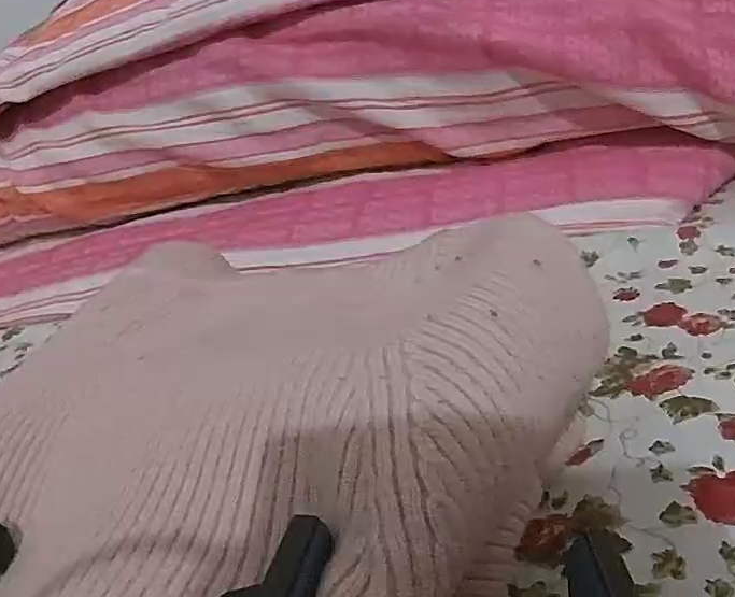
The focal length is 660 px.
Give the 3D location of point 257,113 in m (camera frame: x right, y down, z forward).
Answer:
(-0.071, -0.117, 0.406)

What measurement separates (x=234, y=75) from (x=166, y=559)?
343 millimetres

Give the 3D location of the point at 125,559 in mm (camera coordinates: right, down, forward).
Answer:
(-51, 52, 123)

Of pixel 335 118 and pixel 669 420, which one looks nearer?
pixel 669 420

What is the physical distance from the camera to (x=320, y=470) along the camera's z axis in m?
0.129

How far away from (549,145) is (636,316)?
0.561 feet

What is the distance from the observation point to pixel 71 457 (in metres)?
0.160

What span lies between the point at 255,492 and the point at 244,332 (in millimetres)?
75

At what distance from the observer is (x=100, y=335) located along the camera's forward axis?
226mm

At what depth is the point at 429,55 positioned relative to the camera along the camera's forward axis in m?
0.357

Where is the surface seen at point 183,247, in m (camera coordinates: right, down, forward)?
(-0.090, -0.026, 0.315)

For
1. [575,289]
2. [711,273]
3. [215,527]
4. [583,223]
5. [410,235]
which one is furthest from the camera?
[410,235]

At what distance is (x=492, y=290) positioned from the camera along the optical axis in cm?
16.5

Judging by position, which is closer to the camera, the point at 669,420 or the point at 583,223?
the point at 669,420

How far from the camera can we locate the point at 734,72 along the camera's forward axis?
0.982 ft

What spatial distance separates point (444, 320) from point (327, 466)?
0.049 m

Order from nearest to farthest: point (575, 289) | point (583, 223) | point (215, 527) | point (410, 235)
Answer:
point (215, 527) < point (575, 289) < point (583, 223) < point (410, 235)

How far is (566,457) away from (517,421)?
57 mm

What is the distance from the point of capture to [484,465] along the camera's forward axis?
0.410 feet

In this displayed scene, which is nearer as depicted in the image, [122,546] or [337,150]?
[122,546]

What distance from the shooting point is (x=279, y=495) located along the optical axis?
0.128 meters

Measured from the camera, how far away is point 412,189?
1.256 ft

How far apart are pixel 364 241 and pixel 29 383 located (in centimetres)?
20.4
